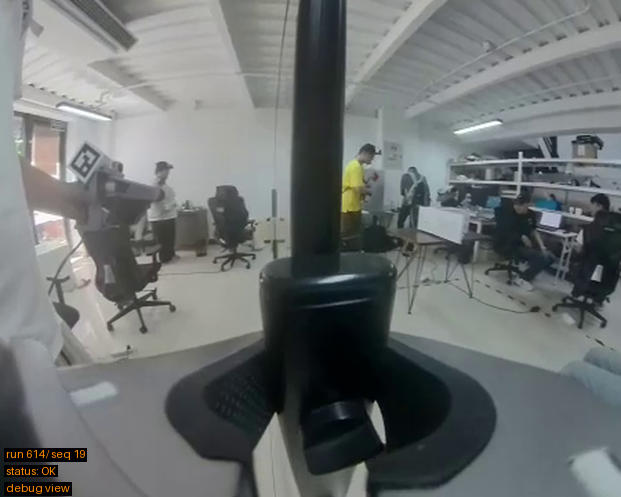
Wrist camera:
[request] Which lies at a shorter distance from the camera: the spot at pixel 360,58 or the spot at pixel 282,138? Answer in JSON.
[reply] {"answer": "spot at pixel 360,58"}
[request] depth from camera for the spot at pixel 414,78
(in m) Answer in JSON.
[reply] {"answer_m": 2.24}
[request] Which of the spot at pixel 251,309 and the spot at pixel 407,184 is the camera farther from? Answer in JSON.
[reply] {"answer": "spot at pixel 407,184"}
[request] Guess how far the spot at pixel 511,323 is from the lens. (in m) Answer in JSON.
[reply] {"answer_m": 1.42}
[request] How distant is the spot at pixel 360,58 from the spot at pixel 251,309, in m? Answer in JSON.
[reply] {"answer_m": 3.23}
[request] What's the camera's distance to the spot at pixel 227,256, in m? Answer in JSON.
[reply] {"answer_m": 3.11}
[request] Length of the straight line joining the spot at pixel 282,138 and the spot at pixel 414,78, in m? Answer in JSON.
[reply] {"answer_m": 2.53}
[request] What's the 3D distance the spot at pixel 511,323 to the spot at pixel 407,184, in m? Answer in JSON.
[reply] {"answer_m": 2.49}
